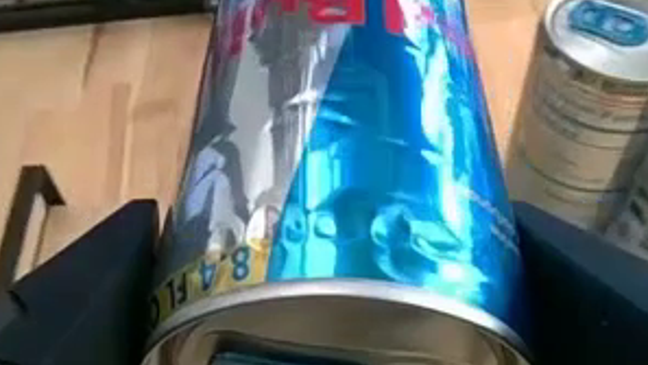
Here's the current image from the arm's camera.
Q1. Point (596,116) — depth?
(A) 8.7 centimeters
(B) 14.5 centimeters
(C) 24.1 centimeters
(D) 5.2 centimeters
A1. C

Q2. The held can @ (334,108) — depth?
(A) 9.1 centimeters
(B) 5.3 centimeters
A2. A

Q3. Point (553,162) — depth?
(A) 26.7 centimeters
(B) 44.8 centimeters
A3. A

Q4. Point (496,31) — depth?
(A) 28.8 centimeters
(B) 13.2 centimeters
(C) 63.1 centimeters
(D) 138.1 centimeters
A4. C

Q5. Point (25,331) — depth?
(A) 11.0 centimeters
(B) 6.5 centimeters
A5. B

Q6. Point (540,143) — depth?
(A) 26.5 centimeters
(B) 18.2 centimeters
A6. A

